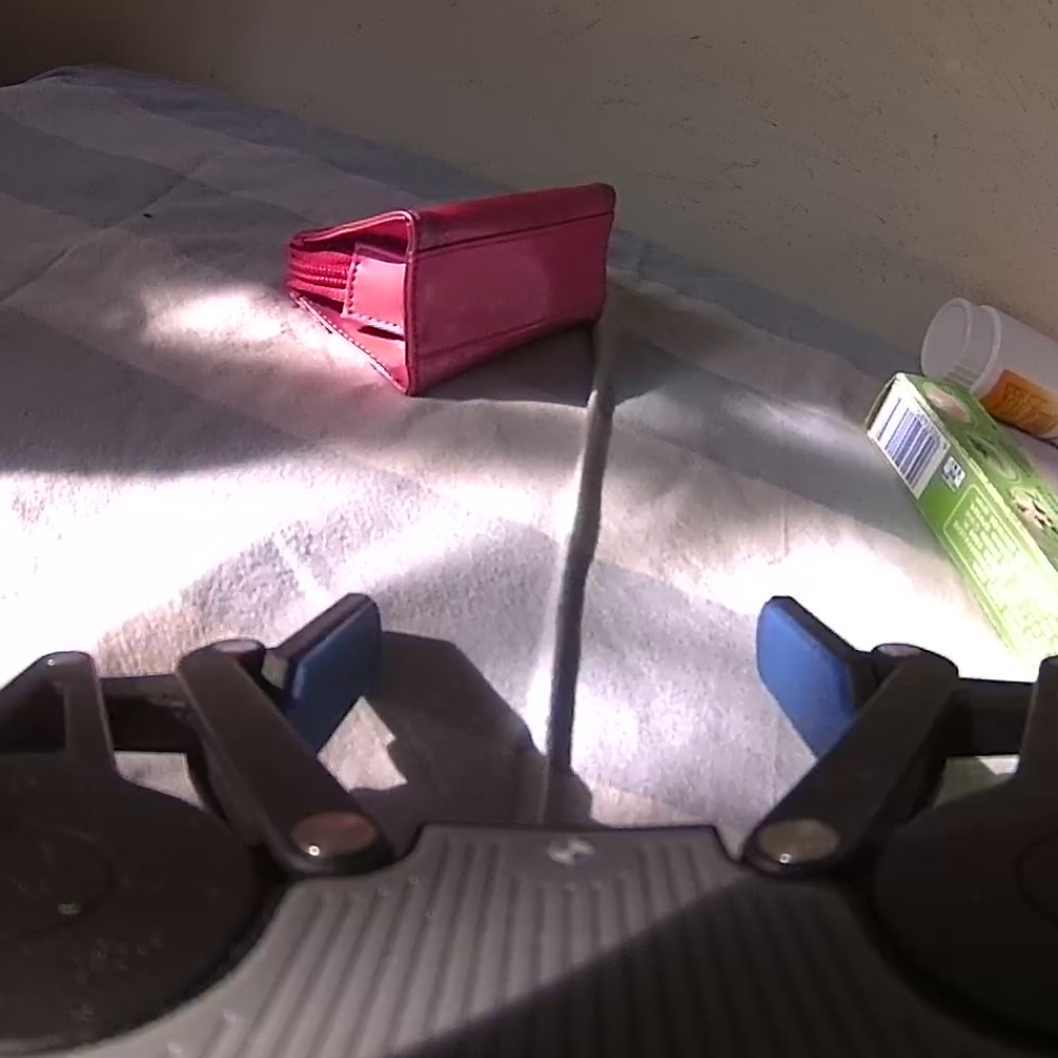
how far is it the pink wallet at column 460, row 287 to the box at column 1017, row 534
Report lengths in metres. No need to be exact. 0.19 m
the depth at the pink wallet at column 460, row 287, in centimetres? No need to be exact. 23 cm
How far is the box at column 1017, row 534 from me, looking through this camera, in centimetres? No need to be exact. 22 cm
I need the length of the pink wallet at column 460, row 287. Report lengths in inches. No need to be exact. 4 in
